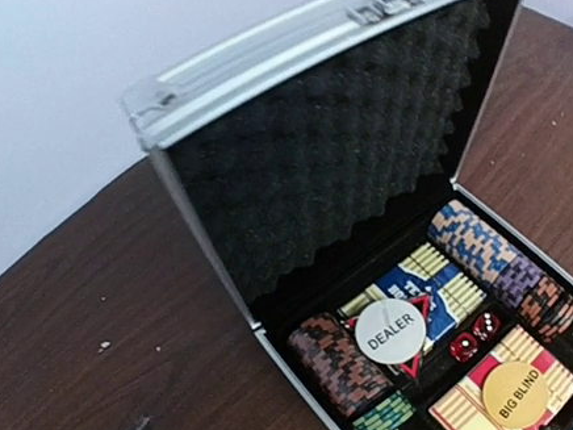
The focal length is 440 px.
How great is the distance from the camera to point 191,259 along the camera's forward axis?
399 millimetres

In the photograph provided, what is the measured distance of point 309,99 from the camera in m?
0.186

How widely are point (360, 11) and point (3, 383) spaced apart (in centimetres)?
43.6

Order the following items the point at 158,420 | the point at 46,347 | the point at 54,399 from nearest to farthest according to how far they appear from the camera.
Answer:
the point at 158,420 < the point at 54,399 < the point at 46,347

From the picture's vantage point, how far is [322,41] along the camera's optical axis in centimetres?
15.0

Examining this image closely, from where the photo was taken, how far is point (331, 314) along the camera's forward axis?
0.312 m

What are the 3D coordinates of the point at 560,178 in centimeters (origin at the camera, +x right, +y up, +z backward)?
(26.8, 3.8, -37.6)

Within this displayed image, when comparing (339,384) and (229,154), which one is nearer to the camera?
(229,154)

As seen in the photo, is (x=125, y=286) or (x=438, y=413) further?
(x=125, y=286)

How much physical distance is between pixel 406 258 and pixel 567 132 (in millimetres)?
259

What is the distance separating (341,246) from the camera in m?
0.324

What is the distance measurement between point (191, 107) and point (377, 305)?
0.208 m

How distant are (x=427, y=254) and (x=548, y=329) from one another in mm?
109

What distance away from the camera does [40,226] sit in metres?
0.462

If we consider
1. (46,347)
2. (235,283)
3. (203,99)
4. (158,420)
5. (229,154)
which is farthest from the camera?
(46,347)

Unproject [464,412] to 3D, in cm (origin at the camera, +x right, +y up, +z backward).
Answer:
(11.3, -12.8, -25.1)

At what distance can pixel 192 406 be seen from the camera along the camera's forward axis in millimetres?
315

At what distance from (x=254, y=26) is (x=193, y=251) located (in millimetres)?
280

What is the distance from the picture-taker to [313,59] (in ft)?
0.483

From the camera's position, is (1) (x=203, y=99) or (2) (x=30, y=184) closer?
(1) (x=203, y=99)

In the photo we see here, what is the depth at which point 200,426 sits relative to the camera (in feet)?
0.997

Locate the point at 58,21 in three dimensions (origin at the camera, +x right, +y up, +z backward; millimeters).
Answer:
(-220, 181, -358)
